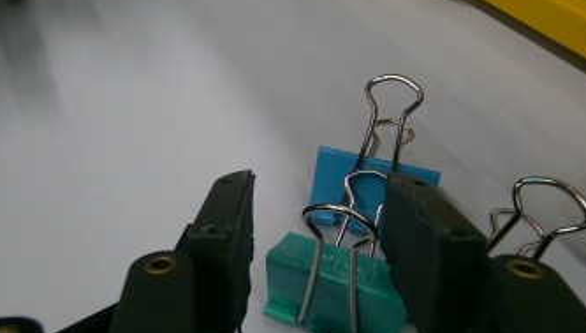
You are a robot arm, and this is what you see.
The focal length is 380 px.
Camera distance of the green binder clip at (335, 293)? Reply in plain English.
From the viewpoint of this photo, the green binder clip at (335, 293) is 10.7 cm away.
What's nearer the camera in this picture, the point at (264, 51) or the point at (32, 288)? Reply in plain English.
Of the point at (32, 288) and the point at (264, 51), the one nearer the lens is the point at (32, 288).
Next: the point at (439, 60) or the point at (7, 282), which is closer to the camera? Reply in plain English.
In this photo, of the point at (439, 60) and the point at (7, 282), the one closer to the camera is the point at (7, 282).
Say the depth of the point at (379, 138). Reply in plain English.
Relative to the camera, the point at (379, 138) sits at a depth of 16.0 cm.
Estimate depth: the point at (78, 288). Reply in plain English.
The depth of the point at (78, 288) is 14.0 cm.
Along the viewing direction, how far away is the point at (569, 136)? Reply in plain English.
Measured from the camera, the point at (569, 136) is 14.9 cm away.
